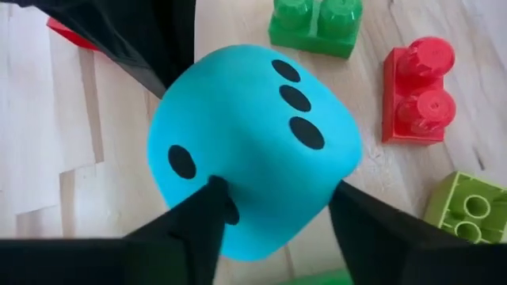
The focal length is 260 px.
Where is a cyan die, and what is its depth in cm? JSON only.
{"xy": [253, 146], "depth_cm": 9.1}
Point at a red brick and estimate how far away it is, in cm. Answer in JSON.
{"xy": [416, 95], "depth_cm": 14.9}
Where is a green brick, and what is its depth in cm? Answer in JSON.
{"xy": [313, 28], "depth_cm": 18.2}
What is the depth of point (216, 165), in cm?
9.9
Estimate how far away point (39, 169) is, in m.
0.22
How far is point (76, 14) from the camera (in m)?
0.09
